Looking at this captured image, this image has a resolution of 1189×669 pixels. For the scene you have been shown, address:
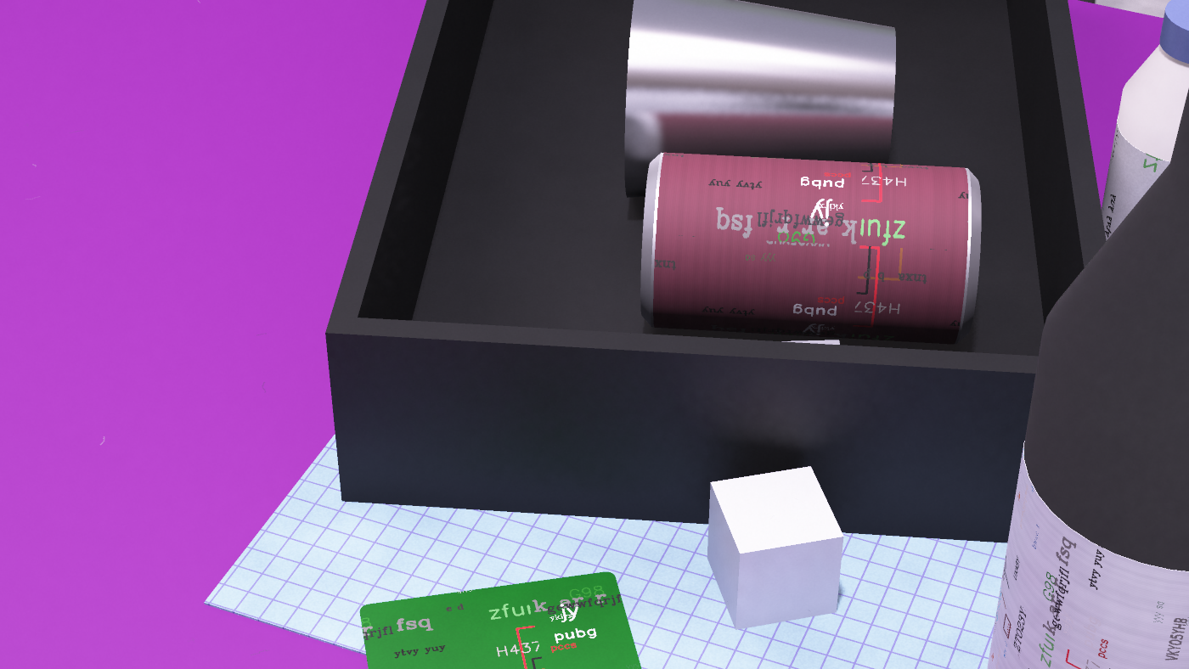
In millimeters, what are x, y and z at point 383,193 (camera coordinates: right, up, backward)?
(-75, 51, -775)

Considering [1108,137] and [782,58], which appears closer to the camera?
[782,58]

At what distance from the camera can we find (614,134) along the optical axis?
0.937 metres

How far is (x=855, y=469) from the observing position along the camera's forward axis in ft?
2.387

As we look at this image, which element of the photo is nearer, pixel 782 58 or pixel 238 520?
pixel 238 520

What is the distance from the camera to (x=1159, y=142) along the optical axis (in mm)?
796

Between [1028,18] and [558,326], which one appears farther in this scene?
[1028,18]

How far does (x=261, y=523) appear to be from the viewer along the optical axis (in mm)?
751

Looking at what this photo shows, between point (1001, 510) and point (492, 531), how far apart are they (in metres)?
0.173

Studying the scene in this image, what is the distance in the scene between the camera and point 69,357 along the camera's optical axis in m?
0.822

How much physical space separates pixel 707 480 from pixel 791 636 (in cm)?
6.2

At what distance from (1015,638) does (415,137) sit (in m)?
0.342

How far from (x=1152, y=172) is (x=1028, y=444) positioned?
29.1cm

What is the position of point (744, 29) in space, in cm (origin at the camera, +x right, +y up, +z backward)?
(5.9, 12.0, -85.0)

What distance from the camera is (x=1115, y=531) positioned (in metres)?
0.520

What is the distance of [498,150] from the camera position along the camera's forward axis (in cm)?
92.7

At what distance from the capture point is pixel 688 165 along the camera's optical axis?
2.623ft
